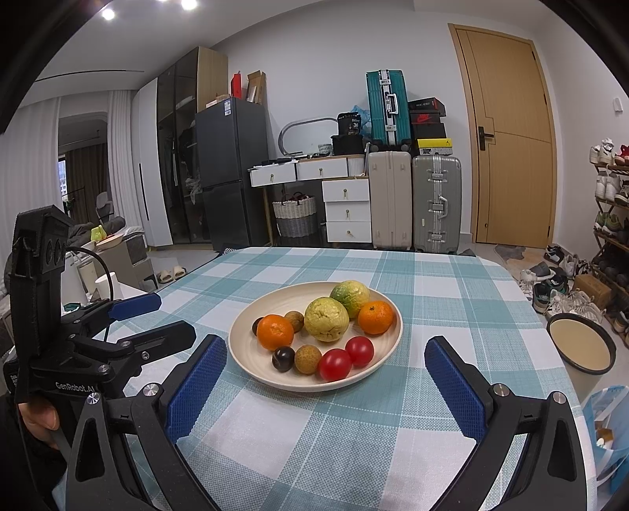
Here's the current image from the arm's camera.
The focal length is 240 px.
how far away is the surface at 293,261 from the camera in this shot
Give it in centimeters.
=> 53.1
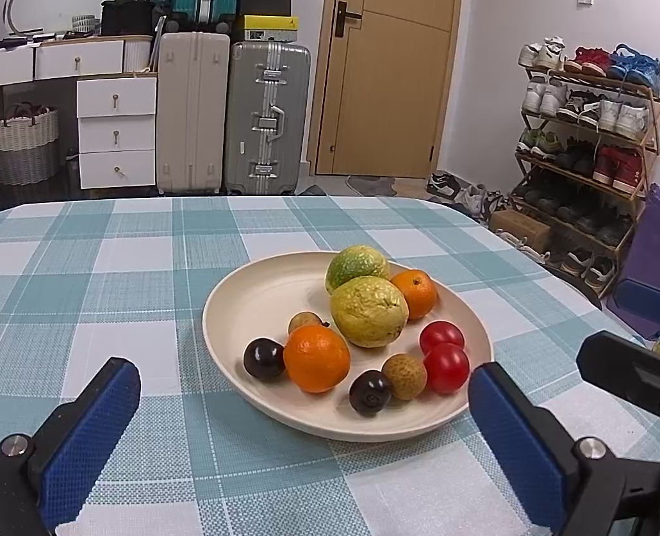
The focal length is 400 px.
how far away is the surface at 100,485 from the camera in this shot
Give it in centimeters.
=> 14.7
